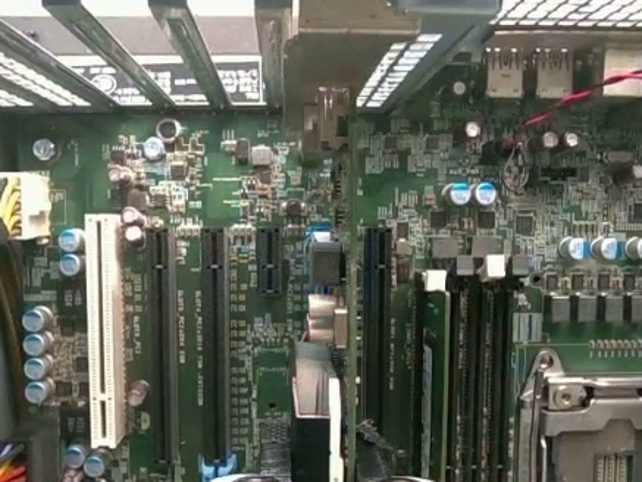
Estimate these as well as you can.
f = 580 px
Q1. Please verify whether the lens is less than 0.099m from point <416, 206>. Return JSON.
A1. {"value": false}

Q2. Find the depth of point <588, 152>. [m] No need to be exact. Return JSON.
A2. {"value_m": 0.23}

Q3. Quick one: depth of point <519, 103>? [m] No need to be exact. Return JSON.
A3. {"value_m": 0.22}

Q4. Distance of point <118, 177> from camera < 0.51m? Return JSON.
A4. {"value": true}

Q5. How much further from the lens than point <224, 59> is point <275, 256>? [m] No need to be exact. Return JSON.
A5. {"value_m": 0.06}

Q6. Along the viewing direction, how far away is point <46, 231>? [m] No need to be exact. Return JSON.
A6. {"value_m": 0.21}

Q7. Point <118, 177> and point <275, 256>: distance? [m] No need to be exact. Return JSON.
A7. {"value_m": 0.06}

